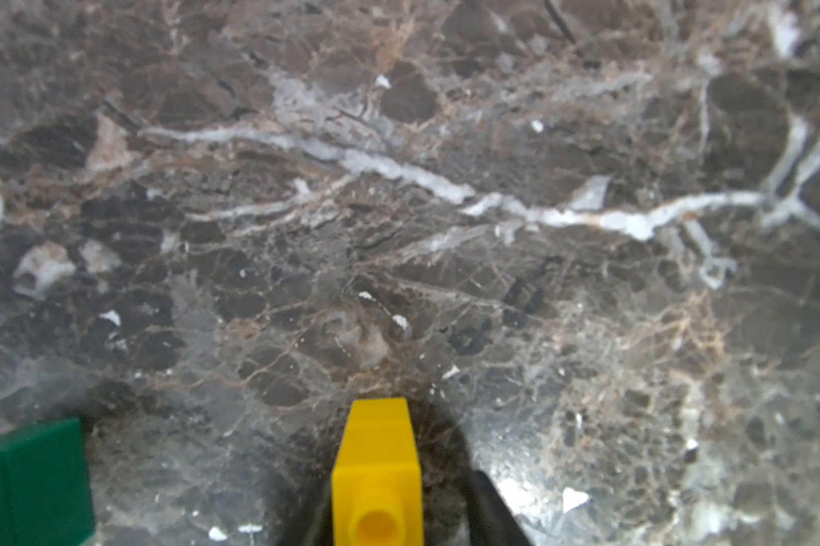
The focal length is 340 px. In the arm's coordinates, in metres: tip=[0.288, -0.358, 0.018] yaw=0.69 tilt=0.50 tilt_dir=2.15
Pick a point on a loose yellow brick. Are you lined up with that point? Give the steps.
Loose yellow brick: at (377, 498)
Spot straight below the gripper: (398, 485)
Gap right in the image ≈ -0.005 m
Gap up in the image ≈ 0.017 m, ignoring height (the point only appears below the landing spot because of the viewpoint)
Image right, in the arm's axes = (cos(yaw), sin(yaw)) = (cos(0.69), sin(0.69)) = (0.771, 0.637)
Image up, in the arm's axes = (-sin(yaw), cos(yaw)) = (-0.637, 0.771)
Move = gap right × image right + gap up × image up = -0.005 × (0.771, 0.637) + 0.017 × (-0.637, 0.771) = (-0.015, 0.010) m
Target = tip + move = (0.288, -0.358) + (-0.015, 0.010) = (0.273, -0.348) m
Length of the move = √((-0.015)² + 0.010²) = 0.018 m
Lined up (within 0.02 m)? 0.018 < 0.02, so yes
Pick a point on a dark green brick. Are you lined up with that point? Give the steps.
Dark green brick: at (1, 498)
Spot straight below the gripper: (398, 485)
Gap right in the image ≈ -0.090 m
Gap up in the image ≈ 0.007 m, ignoring height (the point only appears below the landing spot because of the viewpoint)
Image right, in the arm's axes = (cos(yaw), sin(yaw)) = (cos(0.69), sin(0.69)) = (0.771, 0.637)
Image up, in the arm's axes = (-sin(yaw), cos(yaw)) = (-0.637, 0.771)
Move = gap right × image right + gap up × image up = -0.090 × (0.771, 0.637) + 0.007 × (-0.637, 0.771) = (-0.074, -0.052) m
Target = tip + move = (0.288, -0.358) + (-0.074, -0.052) = (0.214, -0.410) m
Length of the move = √((-0.074)² + (-0.052)²) = 0.090 m
Lined up (within 0.02 m)? 0.090 ≥ 0.02, so no
